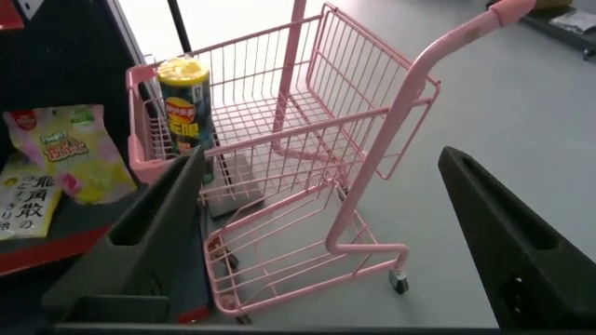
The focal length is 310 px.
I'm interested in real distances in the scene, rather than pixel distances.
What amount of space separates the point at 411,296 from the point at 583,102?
1.760m

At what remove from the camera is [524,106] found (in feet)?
5.969

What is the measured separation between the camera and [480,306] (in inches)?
42.17

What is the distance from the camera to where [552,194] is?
1400mm

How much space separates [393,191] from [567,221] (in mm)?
746

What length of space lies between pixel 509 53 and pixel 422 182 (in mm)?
1579

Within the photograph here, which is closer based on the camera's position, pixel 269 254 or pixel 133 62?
pixel 133 62

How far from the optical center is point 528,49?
2.256m

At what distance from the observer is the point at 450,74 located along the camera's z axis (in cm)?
206.3

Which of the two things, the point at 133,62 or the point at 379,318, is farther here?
the point at 379,318

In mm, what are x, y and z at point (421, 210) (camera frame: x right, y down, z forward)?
(552, 189, 1331)

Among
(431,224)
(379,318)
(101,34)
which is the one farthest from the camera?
(431,224)

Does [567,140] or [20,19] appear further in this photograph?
[567,140]

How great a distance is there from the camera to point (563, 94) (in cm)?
190.1

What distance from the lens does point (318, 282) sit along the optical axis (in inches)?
42.78

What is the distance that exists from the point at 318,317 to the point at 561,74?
2.287 m

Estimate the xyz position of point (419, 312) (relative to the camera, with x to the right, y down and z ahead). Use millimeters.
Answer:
(435, 507, 1062)

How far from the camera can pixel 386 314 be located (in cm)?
105.8

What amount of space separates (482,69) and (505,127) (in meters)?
0.637

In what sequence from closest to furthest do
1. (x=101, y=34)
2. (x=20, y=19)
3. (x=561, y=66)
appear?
(x=20, y=19), (x=101, y=34), (x=561, y=66)

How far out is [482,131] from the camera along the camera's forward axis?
1667 millimetres

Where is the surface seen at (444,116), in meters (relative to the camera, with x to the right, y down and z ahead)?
(0.858, -0.294, 1.742)

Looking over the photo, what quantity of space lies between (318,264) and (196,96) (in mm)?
847
